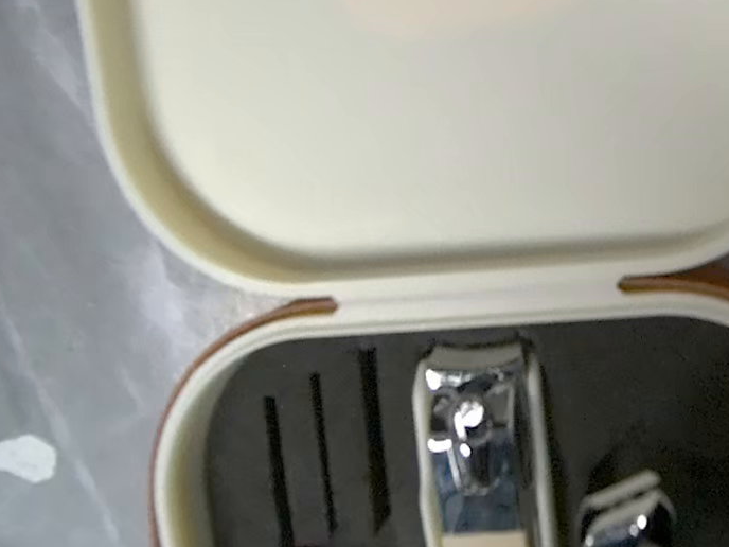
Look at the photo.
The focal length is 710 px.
[request] How far does the cream case located at x=181, y=455 lie from the point of view of this shot? Answer in centimetres. No need to be exact.
[reply] About 13 centimeters.
[request] Say whether the surface at x=569, y=332 is located less than 14 centimeters from the camera that shot this. (Y/N)
[reply] Y.
[request] How far does the camera sit from the surface at x=585, y=74? Answer in centimetres. No need to be exact.
[reply] About 10 centimeters.
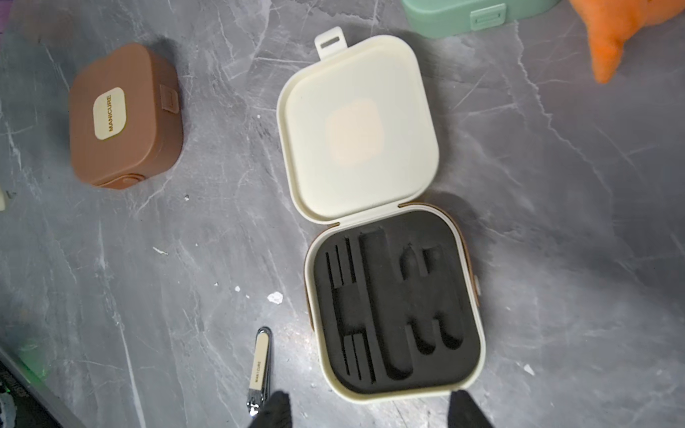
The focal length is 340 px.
[request] How far does the cream case located at x=395, y=299 lie from the point of view of this shot? Answer in centimetres. No need to be exact.
[reply] About 22 centimeters.
[request] Say whether the surface at x=153, y=279 is located less than 20 centimeters from the camera that shot this. (Y/N)
[reply] N.
[request] How far does the camera sit from the surface at x=233, y=401? Answer in centimetres. No need to be exact.
[reply] About 26 centimeters.
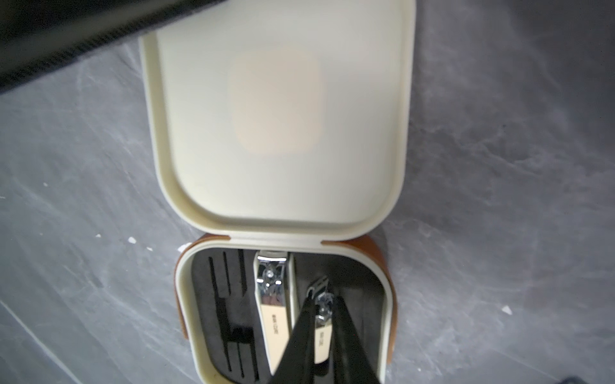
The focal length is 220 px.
[request] How far does the larger clipper located at x=271, y=299 lie from the point of view of this shot? Answer in centimetres. No need to be exact.
[reply] About 10 centimeters.
[request] Say whether the surface at x=279, y=349 is located less than 11 centimeters from the camera that shot this. (Y/N)
[reply] Y.
[request] How far does the camera sit from the surface at x=249, y=319? Answer in centimetres. No need to be exact.
[reply] About 12 centimeters.
